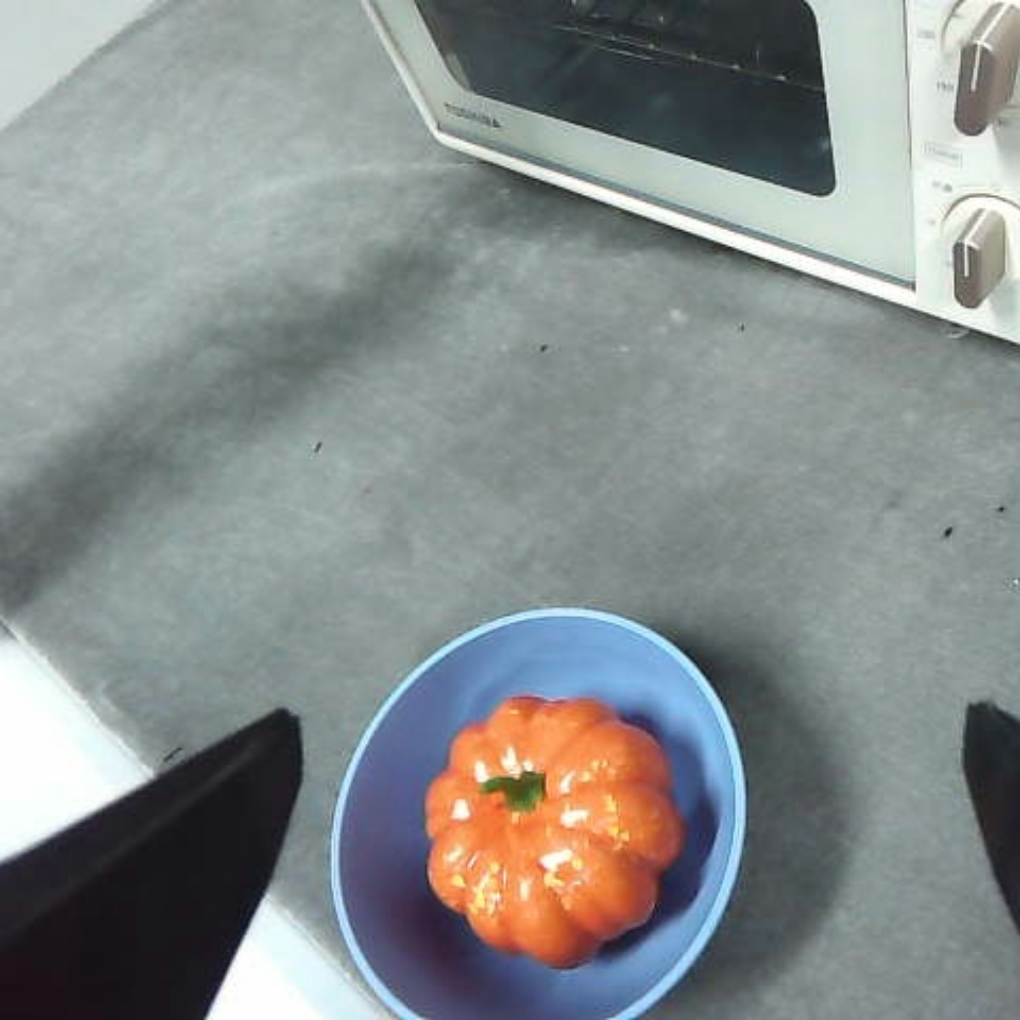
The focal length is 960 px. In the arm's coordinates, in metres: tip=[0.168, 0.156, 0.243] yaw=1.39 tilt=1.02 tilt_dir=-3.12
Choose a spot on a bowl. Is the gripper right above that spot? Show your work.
Bowl: at (421, 957)
Going straight down, the gripper lands at: (847, 1006)
Error right in the image ≈ -0.126 m
Error up in the image ≈ 0.013 m
Image right, in the arm's axes = (cos(yaw), sin(yaw)) = (cos(1.39), sin(1.39)) = (0.180, 0.984)
Image up, in the arm's axes = (-sin(yaw), cos(yaw)) = (-0.984, 0.180)
Move = error right × image right + error up × image up = -0.126 × (0.180, 0.984) + 0.013 × (-0.984, 0.180) = (-0.035, -0.122) m
Goal = tip + move = (0.168, 0.156) + (-0.035, -0.122) = (0.133, 0.034) m
Distance to move = √((-0.035)² + (-0.122)²) = 0.127 m
Lined up (within 0.02 m)? 0.127 ≥ 0.02, so no
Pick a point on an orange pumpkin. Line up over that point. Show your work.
Orange pumpkin: at (553, 817)
Going straight down, the gripper lands at: (847, 1006)
Error right in the image ≈ -0.075 m
Error up in the image ≈ 0.045 m
Image right, in the arm's axes = (cos(yaw), sin(yaw)) = (cos(1.39), sin(1.39)) = (0.180, 0.984)
Image up, in the arm's axes = (-sin(yaw), cos(yaw)) = (-0.984, 0.180)
Move = error right × image right + error up × image up = -0.075 × (0.180, 0.984) + 0.045 × (-0.984, 0.180) = (-0.058, -0.066) m
Goal = tip + move = (0.168, 0.156) + (-0.058, -0.066) = (0.110, 0.090) m
Distance to move = √((-0.058)² + (-0.066)²) = 0.088 m
Lined up to begin with (within 0.02 m)? 0.088 ≥ 0.02, so no
